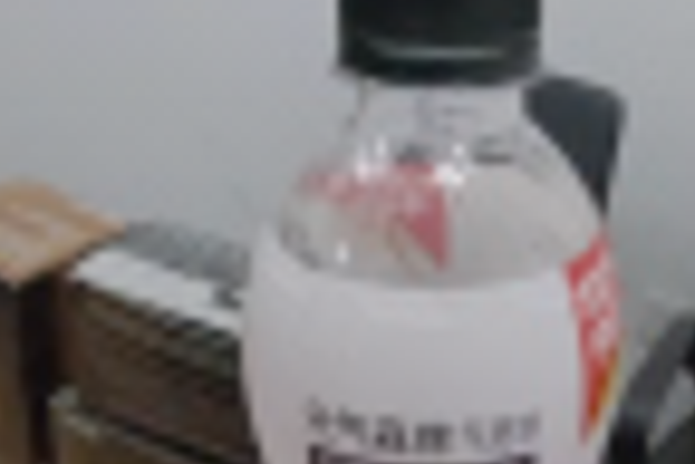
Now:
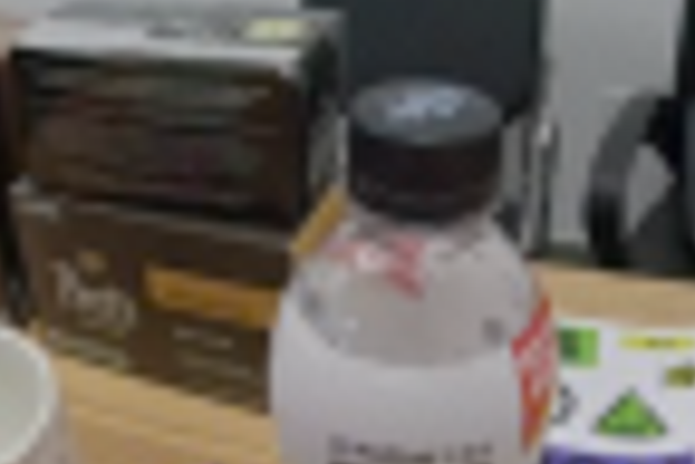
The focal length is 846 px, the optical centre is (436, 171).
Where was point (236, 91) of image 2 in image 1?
hidden
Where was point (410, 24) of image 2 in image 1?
hidden
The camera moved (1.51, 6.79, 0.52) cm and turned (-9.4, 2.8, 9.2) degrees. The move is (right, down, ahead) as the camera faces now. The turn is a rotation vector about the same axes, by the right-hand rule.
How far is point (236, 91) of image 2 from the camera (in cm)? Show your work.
Same point in image 1: hidden, so can't triangulate
Depth ≈ 31.5 cm
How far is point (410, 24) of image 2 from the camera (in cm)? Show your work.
Same point in image 1: hidden, so can't triangulate
Depth ≈ 128.4 cm
